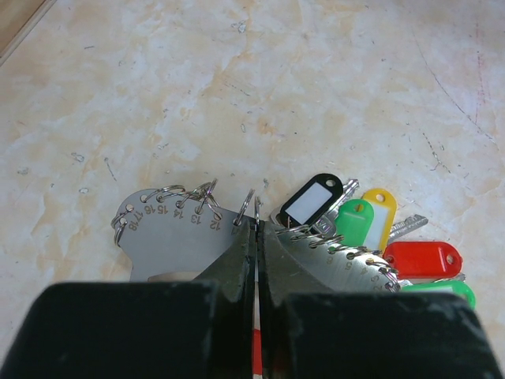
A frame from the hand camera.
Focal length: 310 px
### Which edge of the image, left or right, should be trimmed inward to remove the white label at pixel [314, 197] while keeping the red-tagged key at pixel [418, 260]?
left

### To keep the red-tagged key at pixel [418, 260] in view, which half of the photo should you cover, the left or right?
left

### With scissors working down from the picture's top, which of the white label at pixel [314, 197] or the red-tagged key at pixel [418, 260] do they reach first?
the white label

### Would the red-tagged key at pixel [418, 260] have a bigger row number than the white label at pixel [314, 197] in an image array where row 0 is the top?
yes

